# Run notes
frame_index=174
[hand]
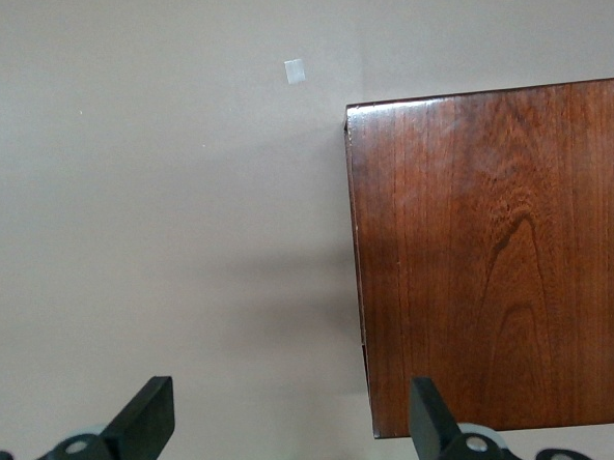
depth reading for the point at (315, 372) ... 634 mm
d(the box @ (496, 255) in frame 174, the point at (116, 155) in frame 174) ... 522 mm
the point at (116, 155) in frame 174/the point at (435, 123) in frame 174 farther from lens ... The point at (116, 155) in frame 174
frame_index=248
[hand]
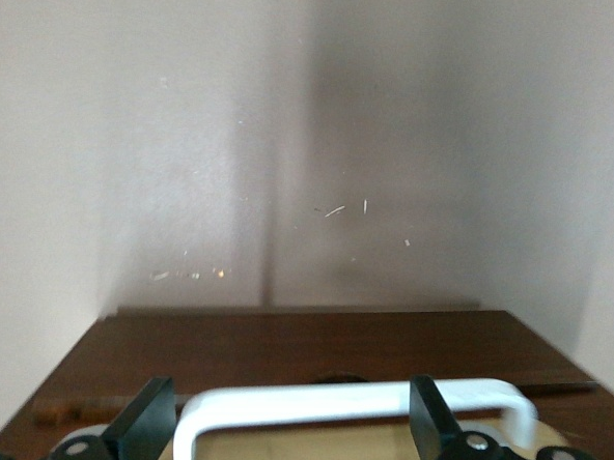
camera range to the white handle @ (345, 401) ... 179 mm
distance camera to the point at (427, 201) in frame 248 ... 319 mm
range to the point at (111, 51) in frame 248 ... 268 mm
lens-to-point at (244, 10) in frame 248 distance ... 271 mm
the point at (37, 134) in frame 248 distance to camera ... 276 mm
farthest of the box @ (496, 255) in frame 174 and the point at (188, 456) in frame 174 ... The point at (188, 456) in frame 174
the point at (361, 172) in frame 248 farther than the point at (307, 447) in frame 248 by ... 126 mm
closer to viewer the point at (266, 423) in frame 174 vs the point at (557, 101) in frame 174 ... The point at (557, 101) in frame 174
